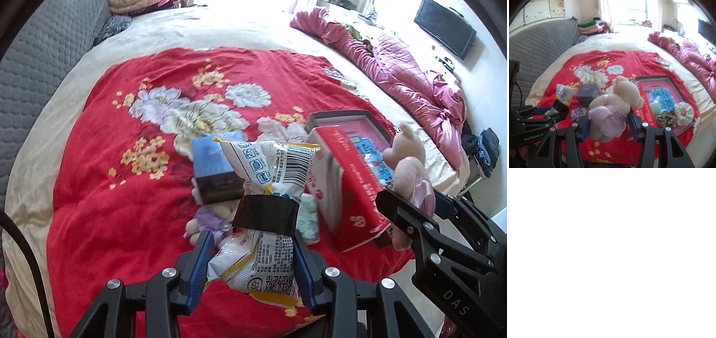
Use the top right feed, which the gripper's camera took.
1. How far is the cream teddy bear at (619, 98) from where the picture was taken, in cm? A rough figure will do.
That's 11 centimeters.
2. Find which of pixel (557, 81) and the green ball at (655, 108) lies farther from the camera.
It would be pixel (557, 81).
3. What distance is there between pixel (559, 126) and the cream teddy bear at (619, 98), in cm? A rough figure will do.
Around 29 centimeters.
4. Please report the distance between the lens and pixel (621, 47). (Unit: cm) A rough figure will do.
Roughly 77 centimeters from the viewpoint.
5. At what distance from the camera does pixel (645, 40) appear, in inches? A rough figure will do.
That's 40 inches.
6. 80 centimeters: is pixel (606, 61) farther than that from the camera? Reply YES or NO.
NO
